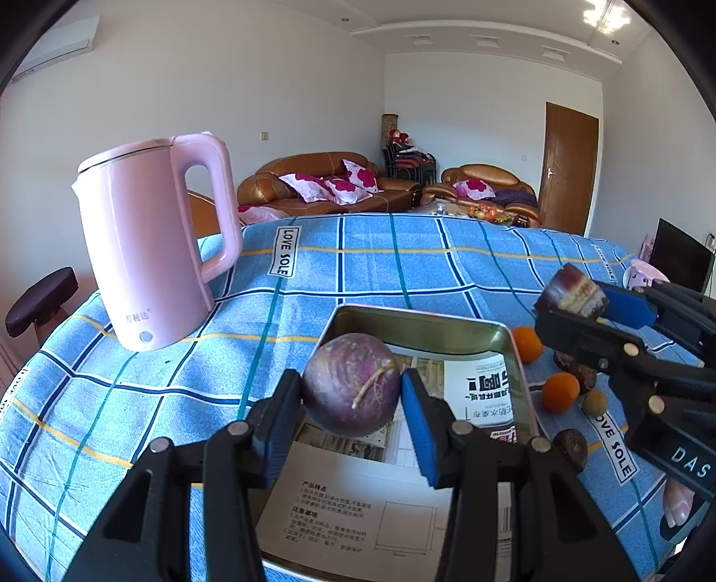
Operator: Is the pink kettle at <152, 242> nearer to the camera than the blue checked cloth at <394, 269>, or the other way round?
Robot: Looks like the pink kettle.
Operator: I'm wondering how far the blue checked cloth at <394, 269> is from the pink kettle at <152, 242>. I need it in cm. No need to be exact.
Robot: Just about 29 centimeters.
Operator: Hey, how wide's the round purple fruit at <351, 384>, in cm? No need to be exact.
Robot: Just about 4 centimeters.
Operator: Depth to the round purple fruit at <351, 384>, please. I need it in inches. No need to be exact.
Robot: Around 4 inches.
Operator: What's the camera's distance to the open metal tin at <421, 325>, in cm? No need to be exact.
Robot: 23 centimeters, roughly.
